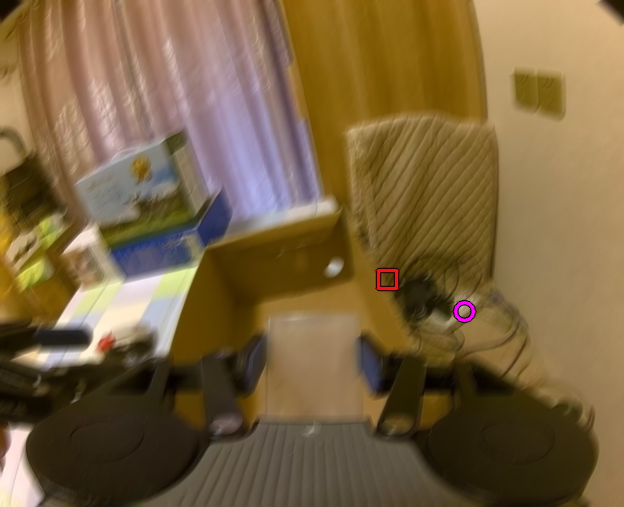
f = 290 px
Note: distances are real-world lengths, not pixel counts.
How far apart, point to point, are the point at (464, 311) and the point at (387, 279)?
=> 238 millimeters
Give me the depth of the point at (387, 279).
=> 787 millimeters
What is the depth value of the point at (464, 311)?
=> 717 millimeters
